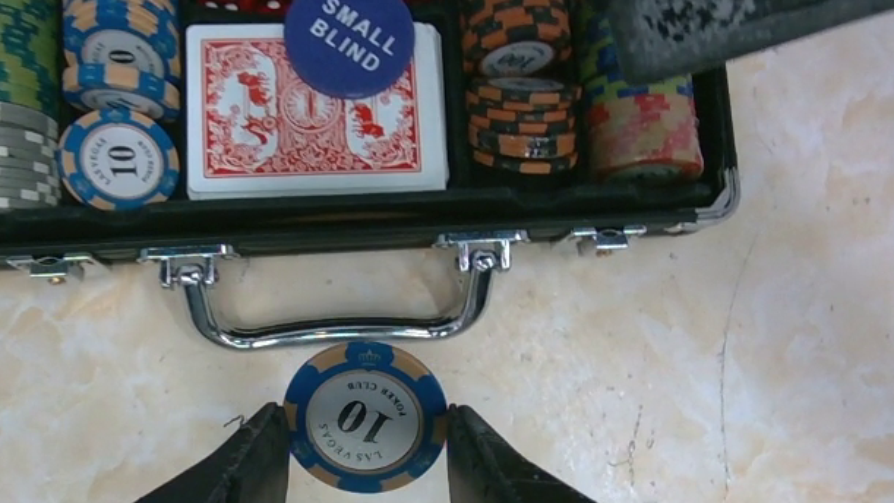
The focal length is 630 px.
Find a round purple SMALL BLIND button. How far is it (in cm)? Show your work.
Pixel: (346, 24)
Edges: (286, 43), (413, 43)
Apparent size = 413 − 286 = 127 px
True size ≈ 4.6 cm
Distance = focal length × true size ÷ apparent size = 630 × 4.6 ÷ 127 = 22.8 cm
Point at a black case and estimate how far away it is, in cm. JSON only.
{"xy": [496, 208], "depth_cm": 22.1}
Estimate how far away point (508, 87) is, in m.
0.224
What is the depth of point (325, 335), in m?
0.244
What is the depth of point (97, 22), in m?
0.213
